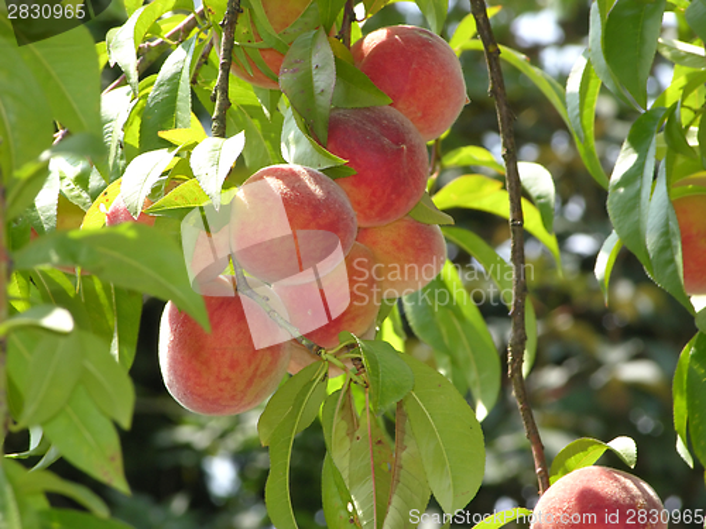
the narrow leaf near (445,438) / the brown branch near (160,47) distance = 31 centimeters
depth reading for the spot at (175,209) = 55 centimeters
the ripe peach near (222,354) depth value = 61 centimeters
